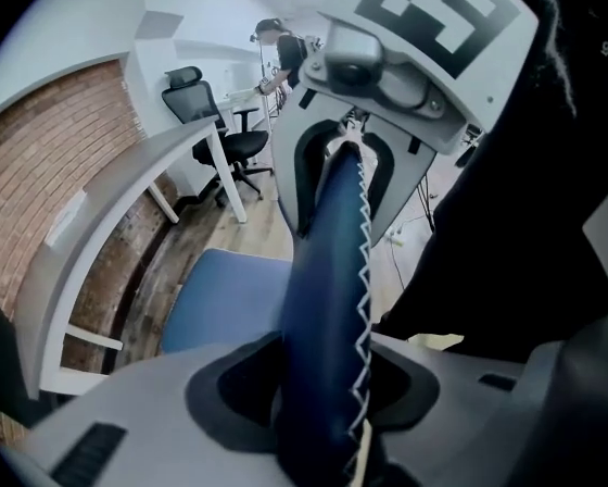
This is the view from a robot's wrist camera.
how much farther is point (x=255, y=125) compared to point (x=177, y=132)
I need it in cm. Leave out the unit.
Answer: 204.4
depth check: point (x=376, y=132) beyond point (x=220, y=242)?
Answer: No.
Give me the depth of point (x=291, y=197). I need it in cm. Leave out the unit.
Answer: 11.4
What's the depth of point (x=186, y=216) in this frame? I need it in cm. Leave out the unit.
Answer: 130.3
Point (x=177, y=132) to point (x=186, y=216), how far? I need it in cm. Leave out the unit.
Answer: 89.5
